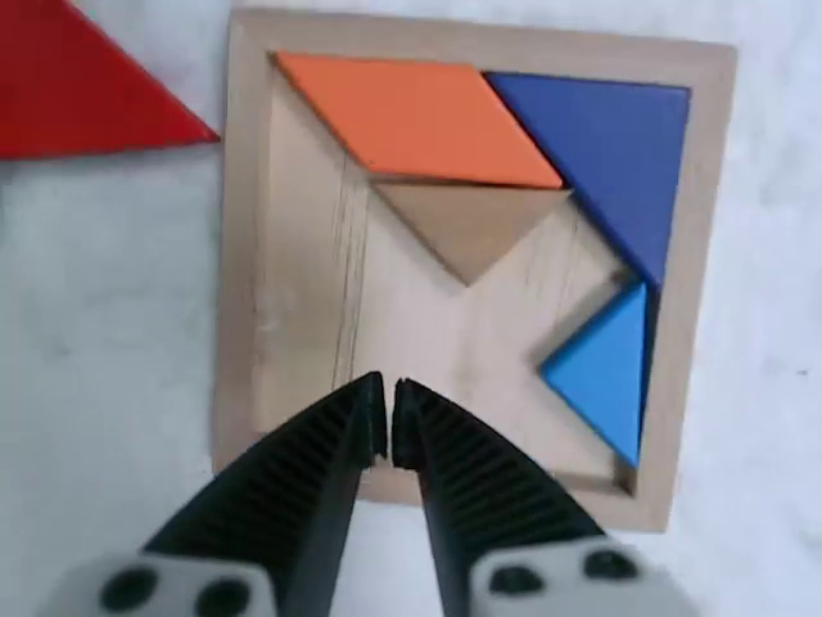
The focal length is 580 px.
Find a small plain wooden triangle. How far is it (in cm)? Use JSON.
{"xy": [470, 225], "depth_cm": 15.6}
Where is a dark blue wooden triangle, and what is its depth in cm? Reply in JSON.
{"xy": [617, 143], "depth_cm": 14.5}
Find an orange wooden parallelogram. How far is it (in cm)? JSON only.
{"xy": [412, 116], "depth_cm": 15.0}
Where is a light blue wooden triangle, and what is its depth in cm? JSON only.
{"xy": [609, 372], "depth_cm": 15.8}
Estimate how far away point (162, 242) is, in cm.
17.1
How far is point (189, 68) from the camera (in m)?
0.162
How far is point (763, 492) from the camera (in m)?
0.163
